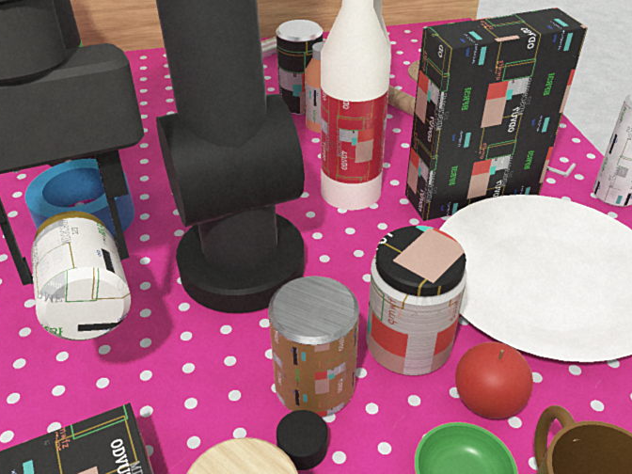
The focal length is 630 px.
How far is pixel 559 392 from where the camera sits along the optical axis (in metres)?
0.574

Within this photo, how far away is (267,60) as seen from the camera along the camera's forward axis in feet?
3.515

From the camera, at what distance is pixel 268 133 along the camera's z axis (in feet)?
1.827

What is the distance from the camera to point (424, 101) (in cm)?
68.0

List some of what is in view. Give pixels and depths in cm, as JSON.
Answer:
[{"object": "plate", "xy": [560, 278], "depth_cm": 67.6}, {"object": "jar", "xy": [78, 277], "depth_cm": 45.4}, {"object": "box", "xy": [489, 107], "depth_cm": 67.1}]

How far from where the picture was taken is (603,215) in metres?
0.724

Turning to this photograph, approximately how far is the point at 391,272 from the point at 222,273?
201 mm

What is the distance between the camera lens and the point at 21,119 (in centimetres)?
40.7

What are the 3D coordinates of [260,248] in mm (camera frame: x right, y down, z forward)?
(-57, 12, 635)

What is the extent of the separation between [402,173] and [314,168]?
11.7cm

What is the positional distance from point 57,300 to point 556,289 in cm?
48.8

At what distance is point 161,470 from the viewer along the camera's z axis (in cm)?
52.1

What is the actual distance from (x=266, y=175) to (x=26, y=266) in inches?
8.27

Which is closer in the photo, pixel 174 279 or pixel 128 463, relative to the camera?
pixel 128 463

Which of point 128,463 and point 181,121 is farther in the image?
point 181,121

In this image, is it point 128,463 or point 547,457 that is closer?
point 547,457

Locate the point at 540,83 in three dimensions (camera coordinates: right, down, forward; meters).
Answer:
(0.240, -0.164, 0.671)

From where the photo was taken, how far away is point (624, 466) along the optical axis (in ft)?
1.423
